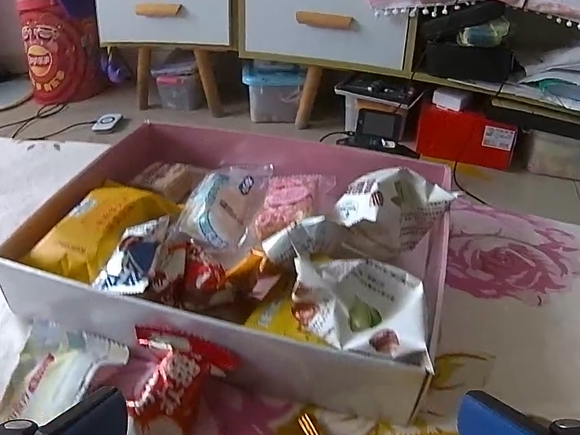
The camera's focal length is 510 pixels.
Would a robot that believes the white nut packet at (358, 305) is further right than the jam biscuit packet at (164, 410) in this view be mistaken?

no

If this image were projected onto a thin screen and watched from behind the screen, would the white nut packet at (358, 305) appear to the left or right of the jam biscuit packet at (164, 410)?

left

